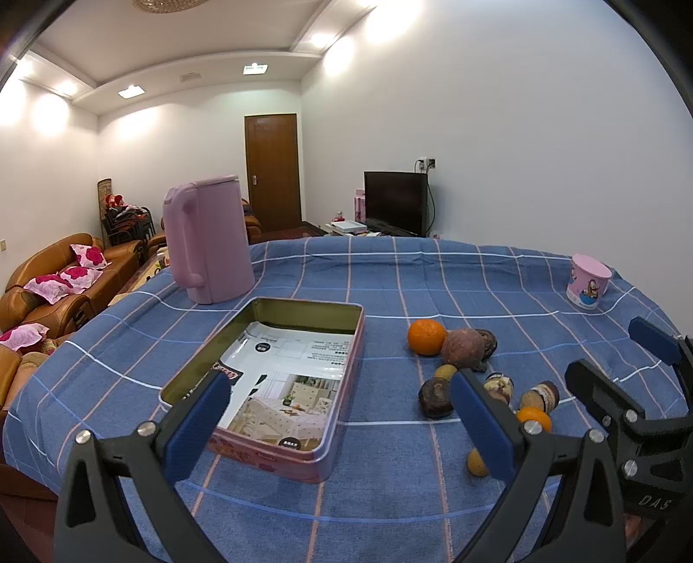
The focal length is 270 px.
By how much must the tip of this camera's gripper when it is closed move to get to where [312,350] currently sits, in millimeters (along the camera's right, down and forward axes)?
(-32, 30, 181)

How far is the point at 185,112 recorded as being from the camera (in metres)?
2.907

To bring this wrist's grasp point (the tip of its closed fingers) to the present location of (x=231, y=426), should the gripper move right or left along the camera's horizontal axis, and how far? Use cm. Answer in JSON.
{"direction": "left", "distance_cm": 9.7}

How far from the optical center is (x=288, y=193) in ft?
13.939

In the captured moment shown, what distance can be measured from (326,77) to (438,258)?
3529mm

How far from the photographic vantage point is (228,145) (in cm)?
345.8

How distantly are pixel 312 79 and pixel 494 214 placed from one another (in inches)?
139.96

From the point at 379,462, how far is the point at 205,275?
1.260 ft

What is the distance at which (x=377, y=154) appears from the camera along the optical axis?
217.3 centimetres

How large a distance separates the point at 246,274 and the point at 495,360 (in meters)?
0.429

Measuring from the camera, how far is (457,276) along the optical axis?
47.3cm

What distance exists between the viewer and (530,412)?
0.166m

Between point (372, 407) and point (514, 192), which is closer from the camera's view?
point (372, 407)

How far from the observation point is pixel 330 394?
0.811ft

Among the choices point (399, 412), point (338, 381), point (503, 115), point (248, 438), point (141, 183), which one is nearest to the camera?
point (248, 438)

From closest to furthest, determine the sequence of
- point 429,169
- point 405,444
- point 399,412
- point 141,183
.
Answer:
point 405,444
point 399,412
point 429,169
point 141,183

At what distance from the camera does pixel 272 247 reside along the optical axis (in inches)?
21.64

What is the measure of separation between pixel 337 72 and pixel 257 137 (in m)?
1.829

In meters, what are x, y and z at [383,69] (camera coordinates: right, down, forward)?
(0.393, -1.977, 1.661)

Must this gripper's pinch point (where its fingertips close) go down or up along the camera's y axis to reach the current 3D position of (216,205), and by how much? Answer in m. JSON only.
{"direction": "up", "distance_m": 0.182}

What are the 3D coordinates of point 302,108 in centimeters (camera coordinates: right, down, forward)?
(-60.3, -313.1, 359.9)

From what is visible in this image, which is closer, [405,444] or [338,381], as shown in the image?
[405,444]

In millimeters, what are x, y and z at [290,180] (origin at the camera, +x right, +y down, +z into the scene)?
(-829, -1972, 4162)

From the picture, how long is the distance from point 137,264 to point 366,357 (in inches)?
128.46

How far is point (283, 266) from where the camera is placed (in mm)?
530

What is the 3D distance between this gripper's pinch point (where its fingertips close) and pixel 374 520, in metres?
0.121

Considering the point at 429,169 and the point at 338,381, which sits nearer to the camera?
the point at 338,381
